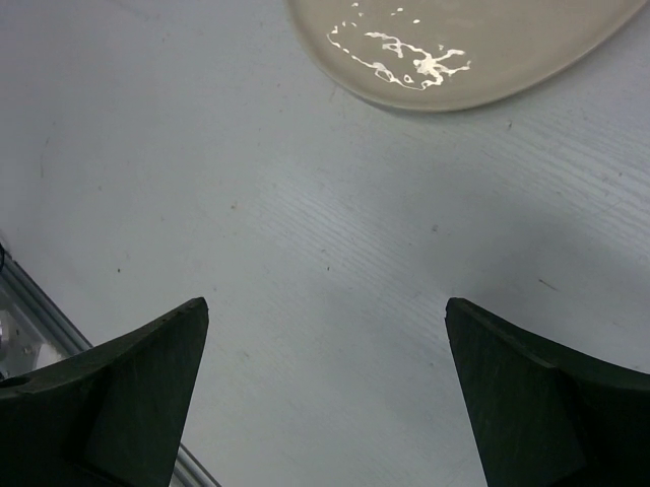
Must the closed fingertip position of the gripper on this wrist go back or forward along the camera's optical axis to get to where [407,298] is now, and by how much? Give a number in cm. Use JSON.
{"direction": "forward", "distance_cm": 8.3}

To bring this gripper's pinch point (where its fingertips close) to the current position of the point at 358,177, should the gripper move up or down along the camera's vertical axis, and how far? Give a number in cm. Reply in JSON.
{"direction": "up", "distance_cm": 6.5}

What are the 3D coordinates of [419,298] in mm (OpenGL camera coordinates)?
(51, -30, -228)

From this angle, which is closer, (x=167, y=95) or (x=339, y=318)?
(x=339, y=318)

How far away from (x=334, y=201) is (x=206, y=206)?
10.8cm

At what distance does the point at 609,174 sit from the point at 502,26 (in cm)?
8.8

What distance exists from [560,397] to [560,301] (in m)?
0.137

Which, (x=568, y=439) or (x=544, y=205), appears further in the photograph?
(x=544, y=205)

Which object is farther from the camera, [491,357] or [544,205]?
[544,205]

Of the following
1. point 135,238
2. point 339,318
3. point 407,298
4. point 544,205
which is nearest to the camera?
point 544,205

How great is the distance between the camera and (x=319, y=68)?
23.8 centimetres

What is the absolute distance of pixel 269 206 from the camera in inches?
10.71

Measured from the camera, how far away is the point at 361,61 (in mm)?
231

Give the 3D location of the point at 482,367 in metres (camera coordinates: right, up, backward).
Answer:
(0.044, -0.035, -0.114)

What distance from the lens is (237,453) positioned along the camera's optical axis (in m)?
0.306

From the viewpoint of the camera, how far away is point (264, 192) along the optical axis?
27.3 centimetres

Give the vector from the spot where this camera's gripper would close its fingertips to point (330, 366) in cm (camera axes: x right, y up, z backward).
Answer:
(0.2, -5.5, -11.1)

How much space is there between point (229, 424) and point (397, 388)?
147 mm

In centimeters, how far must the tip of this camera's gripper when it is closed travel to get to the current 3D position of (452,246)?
10.0

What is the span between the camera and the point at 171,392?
0.115 metres

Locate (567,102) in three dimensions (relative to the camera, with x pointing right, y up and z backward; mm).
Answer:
(112, 68, -186)

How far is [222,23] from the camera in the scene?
278 mm

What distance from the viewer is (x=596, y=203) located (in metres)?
0.184

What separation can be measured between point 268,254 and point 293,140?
0.078 m

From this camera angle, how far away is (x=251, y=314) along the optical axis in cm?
28.8

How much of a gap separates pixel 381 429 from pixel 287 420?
0.071 m

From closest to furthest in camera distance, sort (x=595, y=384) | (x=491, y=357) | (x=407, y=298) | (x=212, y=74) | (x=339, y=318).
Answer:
(x=595, y=384) → (x=491, y=357) → (x=407, y=298) → (x=339, y=318) → (x=212, y=74)
